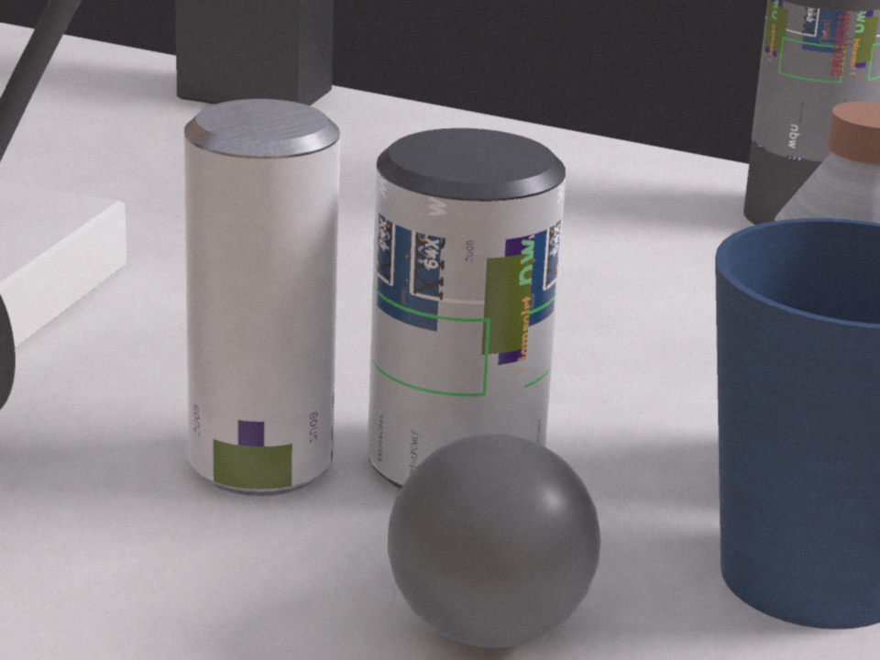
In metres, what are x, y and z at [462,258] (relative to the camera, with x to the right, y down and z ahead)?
(0.008, -0.024, 0.635)

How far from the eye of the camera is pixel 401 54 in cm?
147.7

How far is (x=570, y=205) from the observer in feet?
3.15

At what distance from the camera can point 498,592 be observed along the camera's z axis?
1.837 ft

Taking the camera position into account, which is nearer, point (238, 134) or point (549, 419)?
point (238, 134)

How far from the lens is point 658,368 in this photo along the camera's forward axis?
0.79 meters

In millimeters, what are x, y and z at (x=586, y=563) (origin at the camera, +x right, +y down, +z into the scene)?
(44, 71, 572)

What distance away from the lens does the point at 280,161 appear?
2.040 feet

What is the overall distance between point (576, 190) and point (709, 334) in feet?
0.60

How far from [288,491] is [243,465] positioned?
0.070ft

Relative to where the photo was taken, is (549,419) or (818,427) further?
(549,419)

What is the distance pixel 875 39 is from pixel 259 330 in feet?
1.29

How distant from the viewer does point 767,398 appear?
0.58 metres

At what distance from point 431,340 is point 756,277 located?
0.369 feet

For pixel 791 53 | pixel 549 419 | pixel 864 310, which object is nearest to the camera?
pixel 864 310

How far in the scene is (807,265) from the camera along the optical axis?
63.8 centimetres

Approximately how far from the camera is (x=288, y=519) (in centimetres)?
66.3
